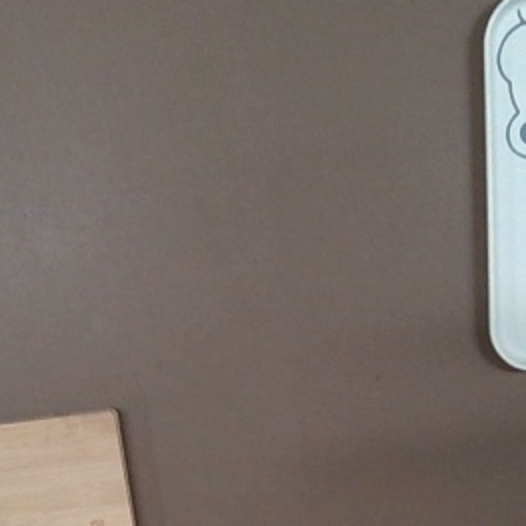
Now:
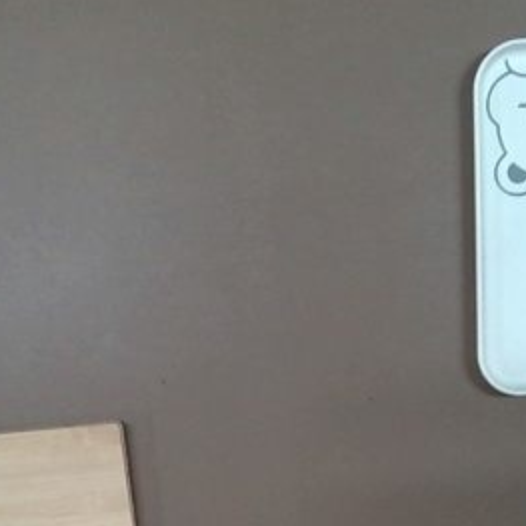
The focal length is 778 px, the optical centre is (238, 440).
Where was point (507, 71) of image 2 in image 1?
[519, 21]
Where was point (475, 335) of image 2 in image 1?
[486, 307]
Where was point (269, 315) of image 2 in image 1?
[268, 292]
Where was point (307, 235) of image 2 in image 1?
[307, 205]
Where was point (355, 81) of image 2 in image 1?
[356, 36]
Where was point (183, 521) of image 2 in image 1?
[183, 510]
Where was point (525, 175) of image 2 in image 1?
out of view
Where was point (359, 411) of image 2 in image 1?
[365, 391]
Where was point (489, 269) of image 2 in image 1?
[500, 237]
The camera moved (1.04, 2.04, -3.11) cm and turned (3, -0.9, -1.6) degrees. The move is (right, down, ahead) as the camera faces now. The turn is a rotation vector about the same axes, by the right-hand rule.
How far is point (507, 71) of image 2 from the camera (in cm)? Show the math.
Same point in image 1: (519, 21)
Lens distortion: too large to triangulate
Depth: about 58.3 cm
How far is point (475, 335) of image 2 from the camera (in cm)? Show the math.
Same point in image 1: (486, 307)
Lens distortion: small
Without the rotation = (486, 307) rotated by (-3, 0.9, 1.6) degrees = (501, 355)
Disparity in x = 501 - 475 = 26 px
Pixels from centre = 501 - 238 = 263 px
Depth = (focal length * move right - pixels from centre * move ahead) / disparity = (778 * 1.04 - 263 * (-3.11)) / 26 = (809.12 - (-817.93)) / 26 = 1627.05 / 26 = 62.6 cm
